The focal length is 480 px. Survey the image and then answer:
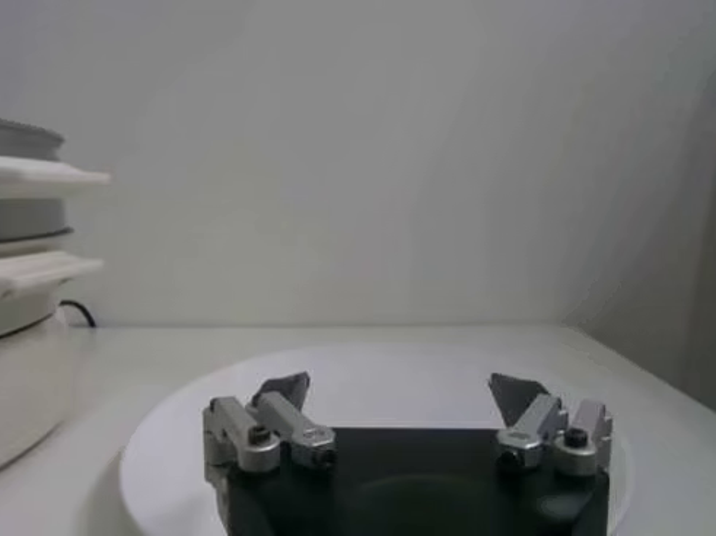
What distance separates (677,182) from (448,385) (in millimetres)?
491

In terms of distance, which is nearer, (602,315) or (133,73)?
(133,73)

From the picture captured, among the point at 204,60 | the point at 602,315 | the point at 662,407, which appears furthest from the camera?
the point at 602,315

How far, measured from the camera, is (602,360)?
524mm

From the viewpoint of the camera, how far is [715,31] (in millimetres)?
626

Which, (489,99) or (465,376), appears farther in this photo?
(489,99)

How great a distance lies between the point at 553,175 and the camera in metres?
0.649

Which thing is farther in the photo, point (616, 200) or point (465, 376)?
point (616, 200)

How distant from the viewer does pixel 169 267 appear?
652 millimetres

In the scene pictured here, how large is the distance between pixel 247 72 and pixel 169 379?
0.384 m

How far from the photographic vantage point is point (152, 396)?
0.425 metres

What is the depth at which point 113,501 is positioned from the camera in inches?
10.86

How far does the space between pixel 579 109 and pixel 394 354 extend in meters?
0.422

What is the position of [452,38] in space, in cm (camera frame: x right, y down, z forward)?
(12.1, -29.2, 61.2)

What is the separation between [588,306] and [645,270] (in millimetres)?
98

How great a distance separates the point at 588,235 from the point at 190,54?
1.900 feet

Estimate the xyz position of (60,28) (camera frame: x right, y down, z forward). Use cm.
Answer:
(-36.4, -29.3, 60.7)

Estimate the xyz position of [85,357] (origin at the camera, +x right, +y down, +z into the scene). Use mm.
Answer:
(-299, 99, 540)

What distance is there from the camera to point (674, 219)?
0.669 meters

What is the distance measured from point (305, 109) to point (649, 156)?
0.474 metres

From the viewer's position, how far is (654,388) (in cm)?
44.0

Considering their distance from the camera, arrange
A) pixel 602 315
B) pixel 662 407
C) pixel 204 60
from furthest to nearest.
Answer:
pixel 602 315 → pixel 204 60 → pixel 662 407

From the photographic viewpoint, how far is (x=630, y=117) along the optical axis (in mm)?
641
